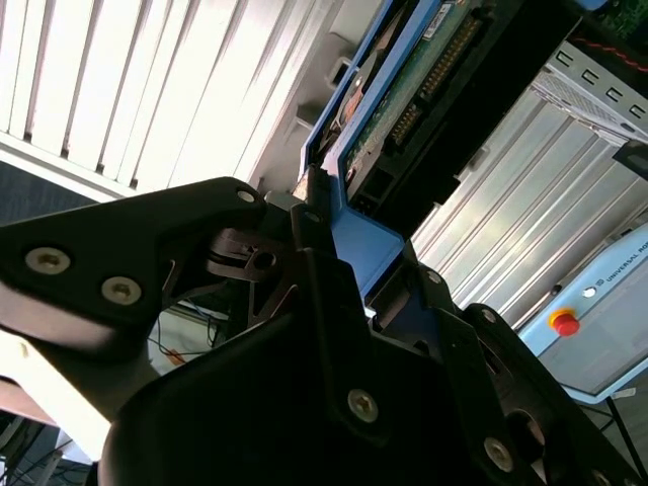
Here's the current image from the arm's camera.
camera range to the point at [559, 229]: 50.2 centimeters
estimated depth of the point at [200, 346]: 150.1 centimeters
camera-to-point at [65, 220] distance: 7.5 centimeters
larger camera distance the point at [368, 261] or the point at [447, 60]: The point at [368, 261]
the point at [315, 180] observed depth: 15.0 centimeters
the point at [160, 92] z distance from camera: 41.3 centimeters
